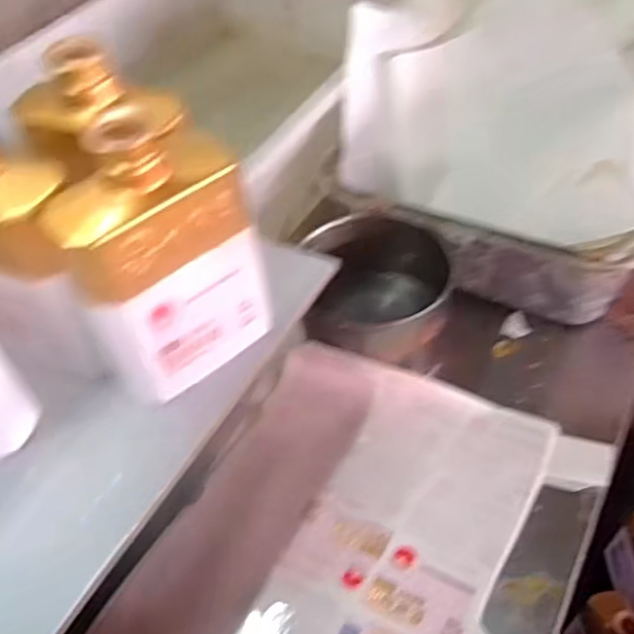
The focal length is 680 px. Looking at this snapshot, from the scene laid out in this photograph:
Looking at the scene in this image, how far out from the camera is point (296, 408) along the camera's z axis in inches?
22.65

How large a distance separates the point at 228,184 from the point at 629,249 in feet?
1.06

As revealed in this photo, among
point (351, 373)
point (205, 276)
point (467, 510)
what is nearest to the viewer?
point (205, 276)

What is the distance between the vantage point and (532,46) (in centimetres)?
70.1

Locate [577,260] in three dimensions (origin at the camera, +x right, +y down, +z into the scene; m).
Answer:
(0.200, -0.040, 0.534)

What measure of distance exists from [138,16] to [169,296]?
1.933 ft

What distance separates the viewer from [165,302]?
1.348ft

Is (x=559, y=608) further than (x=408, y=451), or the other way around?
(x=408, y=451)

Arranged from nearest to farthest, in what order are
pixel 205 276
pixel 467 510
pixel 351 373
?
pixel 205 276, pixel 467 510, pixel 351 373

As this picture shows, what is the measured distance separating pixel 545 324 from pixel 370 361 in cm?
17.2

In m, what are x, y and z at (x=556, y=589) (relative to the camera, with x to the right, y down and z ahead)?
(0.171, 0.194, 0.452)

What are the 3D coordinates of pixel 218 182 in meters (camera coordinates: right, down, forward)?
(-0.055, -0.071, 0.403)

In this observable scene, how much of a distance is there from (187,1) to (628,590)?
95.5 centimetres

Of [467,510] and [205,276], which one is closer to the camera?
[205,276]

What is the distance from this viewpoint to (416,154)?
0.72m

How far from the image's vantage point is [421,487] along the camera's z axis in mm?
521

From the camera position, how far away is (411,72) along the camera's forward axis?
2.456ft

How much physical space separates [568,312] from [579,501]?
0.579ft

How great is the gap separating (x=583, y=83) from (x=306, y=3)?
1.512 ft

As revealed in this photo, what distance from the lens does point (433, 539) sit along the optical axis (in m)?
0.49

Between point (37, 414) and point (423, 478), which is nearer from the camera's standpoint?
point (37, 414)

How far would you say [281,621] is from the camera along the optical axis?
17.80 inches

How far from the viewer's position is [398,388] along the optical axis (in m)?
0.58
